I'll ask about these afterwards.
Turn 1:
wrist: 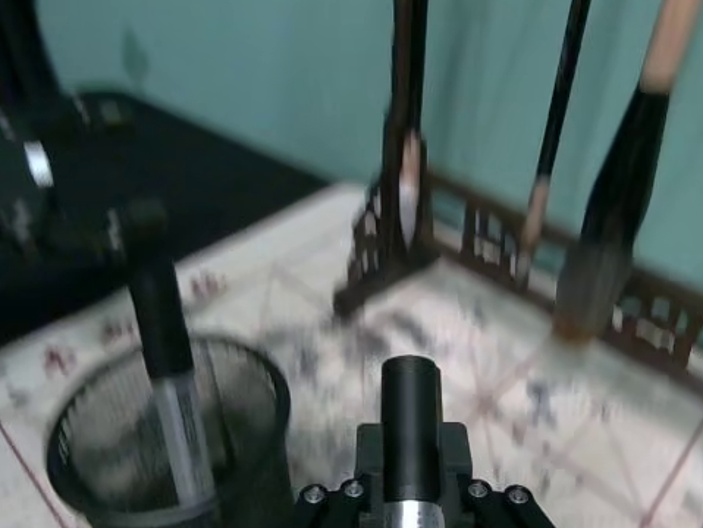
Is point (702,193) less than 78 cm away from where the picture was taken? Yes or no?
yes

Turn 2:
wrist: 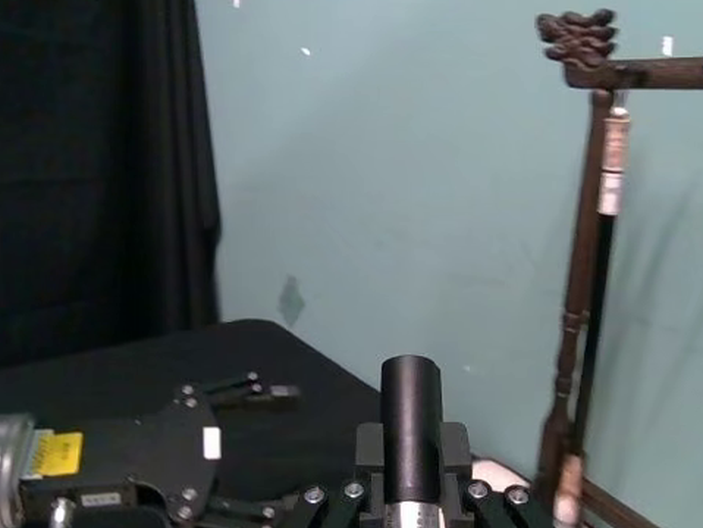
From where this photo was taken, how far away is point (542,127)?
43.6 cm

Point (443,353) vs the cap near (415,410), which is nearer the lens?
the cap near (415,410)

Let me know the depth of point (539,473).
34.0 cm

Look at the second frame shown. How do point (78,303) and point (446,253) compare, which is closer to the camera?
point (446,253)

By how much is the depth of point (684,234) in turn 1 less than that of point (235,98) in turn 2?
45.5 cm

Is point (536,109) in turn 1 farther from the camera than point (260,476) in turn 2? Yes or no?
no

